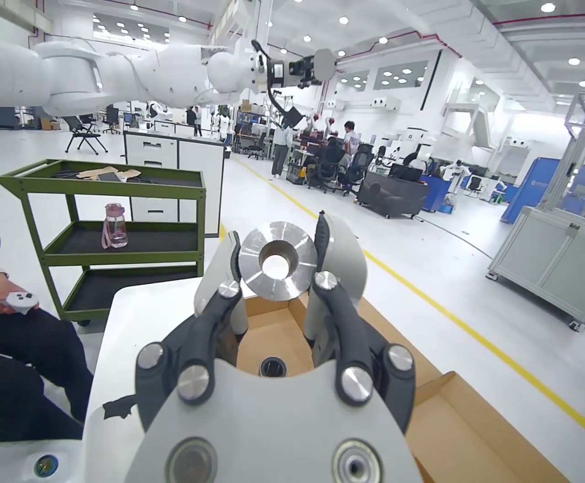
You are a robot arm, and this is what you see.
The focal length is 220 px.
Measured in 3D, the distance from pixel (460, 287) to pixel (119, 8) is 351.9 in.
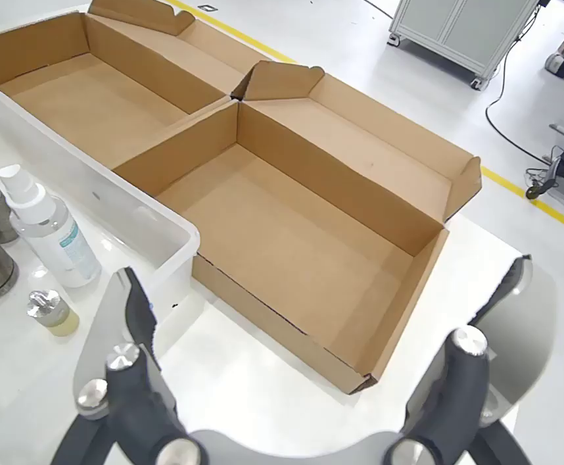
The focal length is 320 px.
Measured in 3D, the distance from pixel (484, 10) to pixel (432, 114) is 35.7 in.
